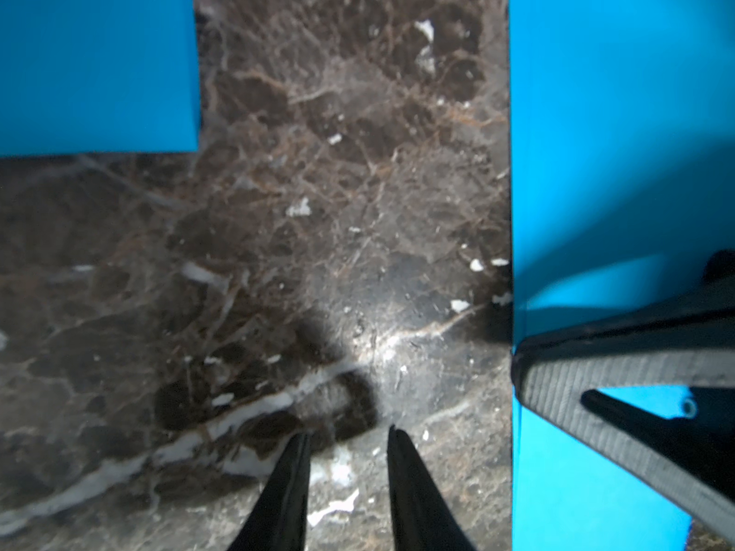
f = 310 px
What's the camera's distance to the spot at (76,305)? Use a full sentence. In this image, the depth of the spot at (76,305) is roughly 6.6cm.
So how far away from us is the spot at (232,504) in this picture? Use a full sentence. From the lens, the spot at (232,504) is about 9.2cm away.
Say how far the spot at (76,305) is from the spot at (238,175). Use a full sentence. The spot at (76,305) and the spot at (238,175) are 4.6cm apart.
